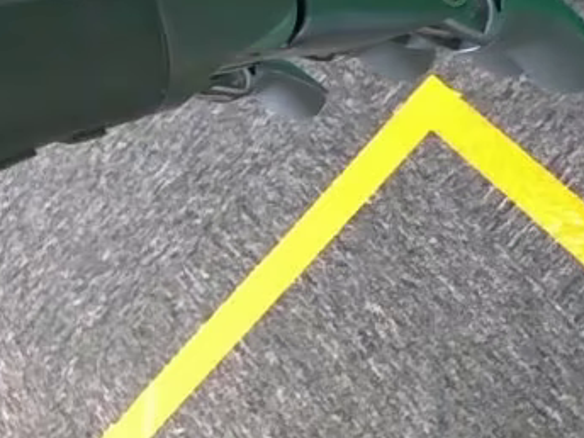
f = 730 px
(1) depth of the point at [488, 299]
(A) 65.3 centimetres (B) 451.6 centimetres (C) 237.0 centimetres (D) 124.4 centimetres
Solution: (A)
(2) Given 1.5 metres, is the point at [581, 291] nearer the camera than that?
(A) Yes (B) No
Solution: (A)
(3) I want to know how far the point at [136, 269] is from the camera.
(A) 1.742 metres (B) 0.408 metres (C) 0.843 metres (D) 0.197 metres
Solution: (C)
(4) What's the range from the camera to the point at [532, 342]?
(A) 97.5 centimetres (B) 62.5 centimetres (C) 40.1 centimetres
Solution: (B)
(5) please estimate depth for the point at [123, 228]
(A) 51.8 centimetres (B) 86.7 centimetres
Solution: (B)
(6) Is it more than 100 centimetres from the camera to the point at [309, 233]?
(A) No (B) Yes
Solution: (A)
